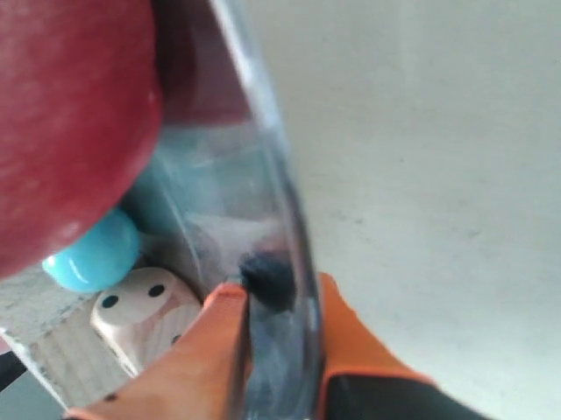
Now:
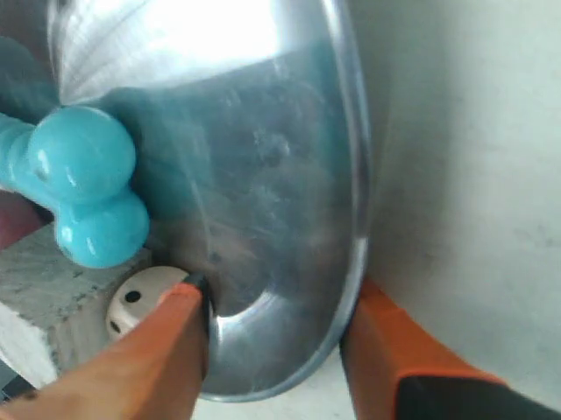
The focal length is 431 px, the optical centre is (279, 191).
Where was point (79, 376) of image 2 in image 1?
on the gripper
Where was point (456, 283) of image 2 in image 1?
[319, 252]
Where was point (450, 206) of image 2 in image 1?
[305, 208]
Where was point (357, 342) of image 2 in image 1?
on the gripper
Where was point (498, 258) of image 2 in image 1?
[330, 234]
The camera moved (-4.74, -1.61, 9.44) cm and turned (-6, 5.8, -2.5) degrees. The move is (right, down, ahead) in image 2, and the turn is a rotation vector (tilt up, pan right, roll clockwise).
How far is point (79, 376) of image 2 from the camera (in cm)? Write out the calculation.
Same point in image 1: it moves with the camera, so can't triangulate
Depth by eye ≈ 6.9 cm
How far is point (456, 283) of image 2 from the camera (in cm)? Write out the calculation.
Same point in image 1: (319, 252)
Lens distortion: small
Corrected for the turn = (319, 252) rotated by (6, -5.8, 2.5) degrees = (273, 207)
Parallax in x = 273 - 456 = -183 px
Pixels from centre = 273 - 279 = -6 px
Depth = (focal length * move right - pixels from centre * move ahead) / parallax = (431 * (-4.74) - (-6) * 9.44) / (-183) = (-2042.94 - (-56.64)) / (-183) = -1986.3 / (-183) = 10.9 cm
